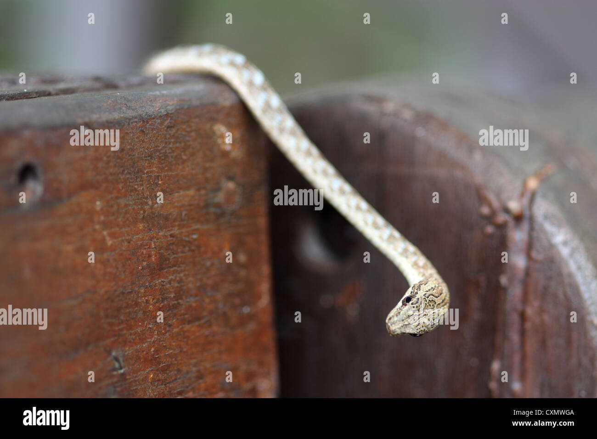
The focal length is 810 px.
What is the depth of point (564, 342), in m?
0.174
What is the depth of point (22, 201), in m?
0.133
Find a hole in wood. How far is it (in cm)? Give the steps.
Position in the image: (326, 240)
Opposite edges: (317, 270), (335, 210)
Size in the image = √((335 - 317)² + (270 - 210)²) = 63 px
Actual size ≈ 1.6 cm
Depth = focal length · actual size / size in the image = 810 · 1.6 / 63 = 20.6 cm
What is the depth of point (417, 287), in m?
0.185
